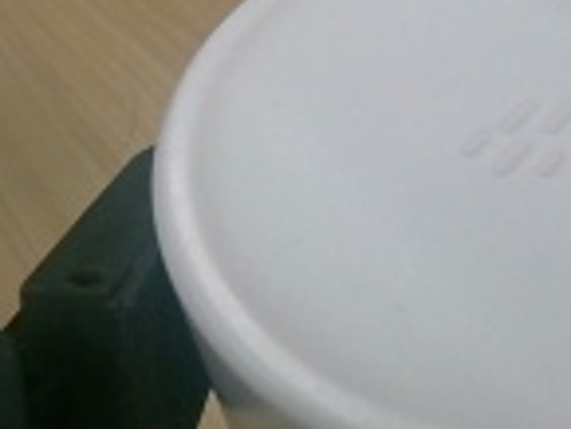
- Report the depth value at the spot at (320, 289).
- 6.9 cm
- How much distance separates the camera from the white flip lid at (533, 206)?
- 7.2 cm
- Which of the two, the spot at (53, 379) or the spot at (25, 64), is further from the camera?
- the spot at (25, 64)
- Camera-to-spot at (305, 190) range?
- 7.5 cm
- Depth of the spot at (297, 190) from the viewer?
- 7.5 cm
